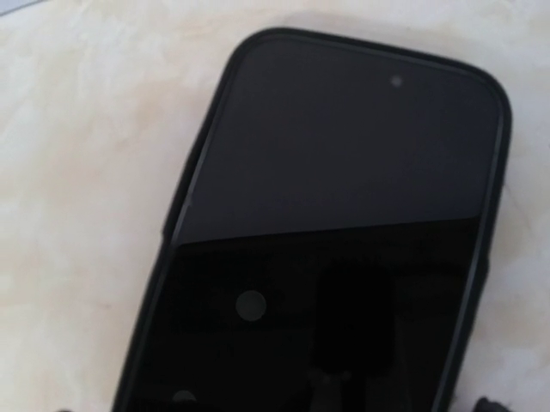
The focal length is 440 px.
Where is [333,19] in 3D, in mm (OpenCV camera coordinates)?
(19, -57, 126)

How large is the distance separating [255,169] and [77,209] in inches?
2.35

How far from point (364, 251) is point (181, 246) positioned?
0.04 metres

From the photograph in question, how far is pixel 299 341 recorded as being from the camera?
0.317ft

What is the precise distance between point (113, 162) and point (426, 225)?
0.296 ft

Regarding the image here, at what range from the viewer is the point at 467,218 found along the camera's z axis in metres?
0.10

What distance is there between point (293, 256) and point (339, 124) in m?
0.03

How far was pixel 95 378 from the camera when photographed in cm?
11.4

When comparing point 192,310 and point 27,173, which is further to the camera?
point 27,173

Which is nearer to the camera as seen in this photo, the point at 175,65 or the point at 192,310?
the point at 192,310

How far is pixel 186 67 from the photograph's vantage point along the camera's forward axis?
0.429ft

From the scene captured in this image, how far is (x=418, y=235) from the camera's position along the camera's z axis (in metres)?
0.10

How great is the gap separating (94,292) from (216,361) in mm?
45

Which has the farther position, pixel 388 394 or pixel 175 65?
pixel 175 65

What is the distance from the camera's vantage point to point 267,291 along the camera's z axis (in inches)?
3.93

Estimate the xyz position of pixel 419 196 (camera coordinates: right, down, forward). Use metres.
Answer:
(0.035, -0.002, 0.099)

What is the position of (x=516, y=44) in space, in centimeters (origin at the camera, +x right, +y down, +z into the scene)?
(7.2, -4.8, 11.4)

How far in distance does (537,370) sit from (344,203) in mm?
64

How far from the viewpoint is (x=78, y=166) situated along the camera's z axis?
0.13 m

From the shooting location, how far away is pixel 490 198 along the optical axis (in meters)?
0.10

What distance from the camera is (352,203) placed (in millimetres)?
101
